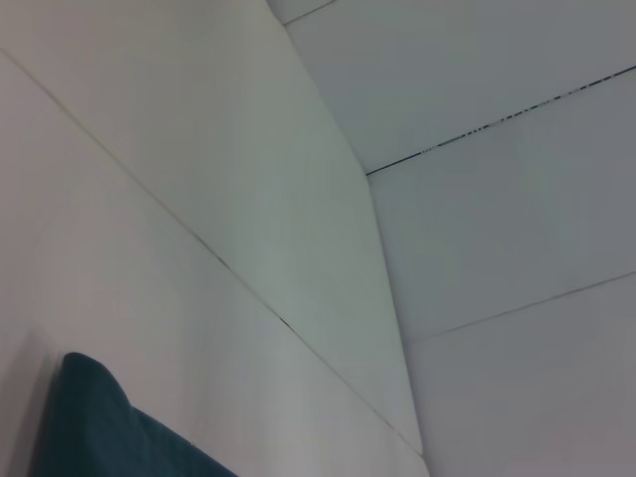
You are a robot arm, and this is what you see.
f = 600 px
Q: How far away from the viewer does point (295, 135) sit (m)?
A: Roughly 0.815m from the viewpoint.
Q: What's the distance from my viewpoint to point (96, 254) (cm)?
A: It's 32.7cm away.
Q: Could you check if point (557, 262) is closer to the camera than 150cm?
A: yes
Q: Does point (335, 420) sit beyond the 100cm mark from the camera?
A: no
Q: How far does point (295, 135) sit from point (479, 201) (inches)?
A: 17.3in
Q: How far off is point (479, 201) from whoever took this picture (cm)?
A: Roughly 110.1cm from the viewpoint.
